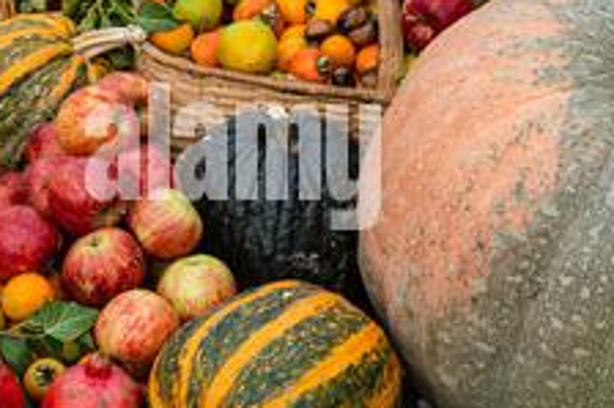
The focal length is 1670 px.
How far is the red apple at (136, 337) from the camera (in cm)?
392.8
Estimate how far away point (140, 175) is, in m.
4.184
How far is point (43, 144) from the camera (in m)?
4.445
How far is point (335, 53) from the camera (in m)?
4.508
